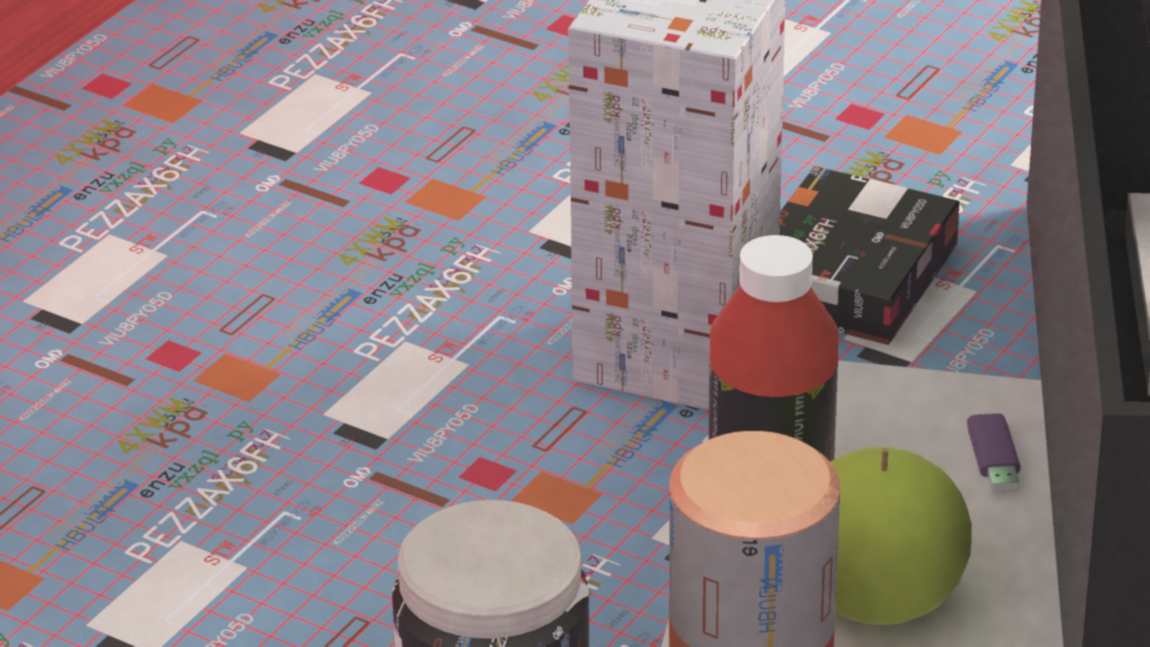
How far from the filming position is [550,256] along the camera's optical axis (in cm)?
178.2

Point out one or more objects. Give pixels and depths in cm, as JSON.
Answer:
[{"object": "box", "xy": [667, 181], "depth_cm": 161.4}]

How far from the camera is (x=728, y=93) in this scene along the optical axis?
5.175 ft

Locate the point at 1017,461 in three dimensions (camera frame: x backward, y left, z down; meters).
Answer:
(-1.633, -0.194, 0.061)

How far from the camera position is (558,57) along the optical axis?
76.09 inches

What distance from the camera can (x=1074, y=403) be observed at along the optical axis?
59.47 inches

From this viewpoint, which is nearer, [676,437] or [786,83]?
[676,437]

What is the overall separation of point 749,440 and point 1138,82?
1.297 feet

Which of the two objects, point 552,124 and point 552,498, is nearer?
point 552,498

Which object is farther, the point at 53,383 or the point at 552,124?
the point at 552,124

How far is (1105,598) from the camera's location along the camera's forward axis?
4.721 ft

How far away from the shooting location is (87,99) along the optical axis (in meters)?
1.904

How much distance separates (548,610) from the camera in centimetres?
141.1

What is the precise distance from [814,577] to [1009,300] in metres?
0.349

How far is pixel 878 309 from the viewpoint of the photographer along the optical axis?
171.0 centimetres

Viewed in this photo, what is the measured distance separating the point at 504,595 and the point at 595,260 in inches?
11.03

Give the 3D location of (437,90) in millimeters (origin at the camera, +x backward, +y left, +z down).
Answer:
(-1907, 71, -120)

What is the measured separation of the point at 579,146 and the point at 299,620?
24.1cm
